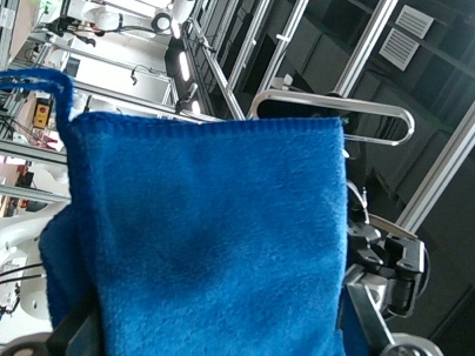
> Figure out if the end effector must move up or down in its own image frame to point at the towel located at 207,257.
Up.
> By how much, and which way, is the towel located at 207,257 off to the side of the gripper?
Left: 0.6 centimetres.
